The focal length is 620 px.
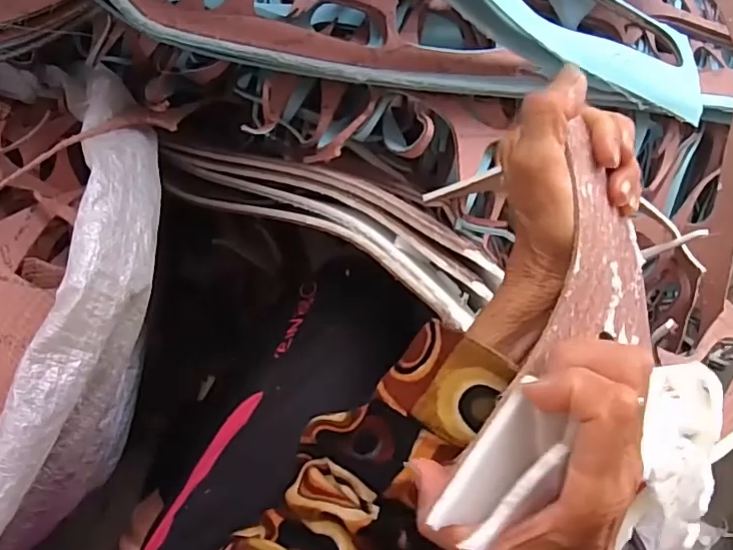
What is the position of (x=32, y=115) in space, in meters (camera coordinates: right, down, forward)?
(-0.273, -0.139, 0.442)

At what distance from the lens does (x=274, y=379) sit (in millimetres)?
468

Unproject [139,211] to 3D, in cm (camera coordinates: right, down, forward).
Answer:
(-14.8, -4.5, 38.3)

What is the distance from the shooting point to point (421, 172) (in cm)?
59.5

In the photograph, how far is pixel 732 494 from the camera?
906 mm

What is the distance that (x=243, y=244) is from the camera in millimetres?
694

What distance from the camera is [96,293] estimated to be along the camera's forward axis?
0.338 meters

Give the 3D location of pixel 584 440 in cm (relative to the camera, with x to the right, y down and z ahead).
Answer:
(7.5, 5.6, 19.8)

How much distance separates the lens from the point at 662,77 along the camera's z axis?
492 mm

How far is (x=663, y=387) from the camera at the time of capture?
0.321m

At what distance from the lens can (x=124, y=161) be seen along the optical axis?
38.3cm

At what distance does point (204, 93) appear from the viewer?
0.516m
